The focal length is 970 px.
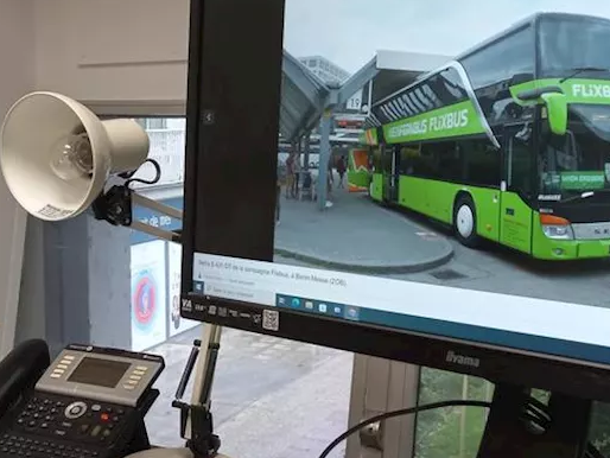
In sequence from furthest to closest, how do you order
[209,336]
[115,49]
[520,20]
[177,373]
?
[115,49] → [177,373] → [209,336] → [520,20]

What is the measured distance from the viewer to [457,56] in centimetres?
91

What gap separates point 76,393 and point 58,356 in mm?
90

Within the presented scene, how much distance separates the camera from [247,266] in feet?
3.44

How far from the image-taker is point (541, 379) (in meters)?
0.85

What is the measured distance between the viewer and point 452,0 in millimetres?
909

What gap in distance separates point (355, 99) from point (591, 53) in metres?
0.23

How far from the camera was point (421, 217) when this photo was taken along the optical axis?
0.93 meters

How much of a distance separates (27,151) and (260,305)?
1.50ft

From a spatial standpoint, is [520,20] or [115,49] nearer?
[520,20]

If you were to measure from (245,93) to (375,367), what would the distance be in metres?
1.24

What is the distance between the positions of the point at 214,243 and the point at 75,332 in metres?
1.90

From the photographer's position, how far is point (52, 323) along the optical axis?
2.82 m

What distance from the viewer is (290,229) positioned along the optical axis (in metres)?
1.01

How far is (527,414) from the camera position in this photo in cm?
92

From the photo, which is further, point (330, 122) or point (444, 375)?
point (444, 375)

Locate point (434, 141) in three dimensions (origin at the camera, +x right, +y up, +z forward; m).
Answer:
(0.12, 0.08, 0.93)

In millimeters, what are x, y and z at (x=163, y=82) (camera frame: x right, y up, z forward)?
(-367, 376, 2479)

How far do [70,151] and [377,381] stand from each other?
1.08 meters

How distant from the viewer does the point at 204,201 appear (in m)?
1.08

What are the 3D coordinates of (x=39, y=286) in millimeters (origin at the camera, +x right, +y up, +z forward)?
(-792, -171, 2812)

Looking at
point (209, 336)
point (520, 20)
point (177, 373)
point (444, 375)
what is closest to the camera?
point (520, 20)

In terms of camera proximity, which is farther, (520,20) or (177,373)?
(177,373)
